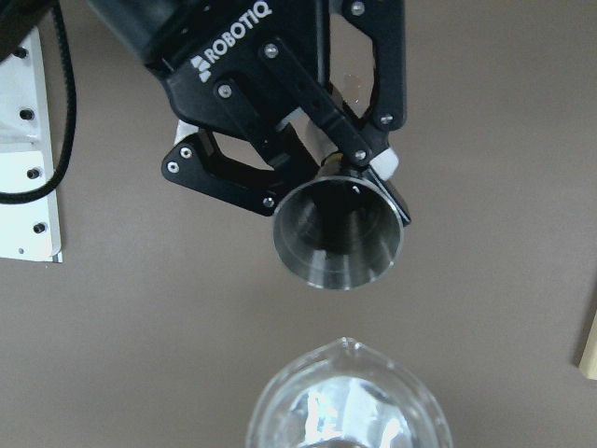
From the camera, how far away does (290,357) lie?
18.69 inches

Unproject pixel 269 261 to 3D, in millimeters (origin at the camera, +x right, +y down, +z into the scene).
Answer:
(-32, 41, 451)

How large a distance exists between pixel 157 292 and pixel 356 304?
0.221 meters

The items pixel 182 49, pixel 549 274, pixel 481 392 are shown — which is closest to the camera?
pixel 182 49

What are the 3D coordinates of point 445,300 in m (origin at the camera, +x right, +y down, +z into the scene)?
(0.145, 0.077, 0.430)

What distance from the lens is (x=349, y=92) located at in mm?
396

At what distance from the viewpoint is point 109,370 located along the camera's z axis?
0.519 meters

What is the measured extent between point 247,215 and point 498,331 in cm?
27.7

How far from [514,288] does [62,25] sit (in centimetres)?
42.2

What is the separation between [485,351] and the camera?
0.437 metres

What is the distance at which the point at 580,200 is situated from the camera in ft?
1.267

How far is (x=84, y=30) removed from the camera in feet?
1.382

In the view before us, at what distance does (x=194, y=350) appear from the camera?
0.493 meters

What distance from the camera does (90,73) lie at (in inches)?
16.98

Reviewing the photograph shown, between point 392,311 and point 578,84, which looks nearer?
point 578,84

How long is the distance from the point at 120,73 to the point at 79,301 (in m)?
0.263

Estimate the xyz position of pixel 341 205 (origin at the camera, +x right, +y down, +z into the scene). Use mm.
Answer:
(19, -8, 193)

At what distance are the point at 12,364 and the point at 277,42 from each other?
56.9 centimetres

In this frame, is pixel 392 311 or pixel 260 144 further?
pixel 392 311

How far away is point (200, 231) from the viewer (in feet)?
1.491

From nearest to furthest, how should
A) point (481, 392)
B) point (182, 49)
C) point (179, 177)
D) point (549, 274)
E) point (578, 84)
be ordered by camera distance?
point (182, 49) < point (179, 177) < point (578, 84) < point (549, 274) < point (481, 392)

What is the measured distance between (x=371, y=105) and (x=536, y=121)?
0.259 meters

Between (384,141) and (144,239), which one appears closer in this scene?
(384,141)
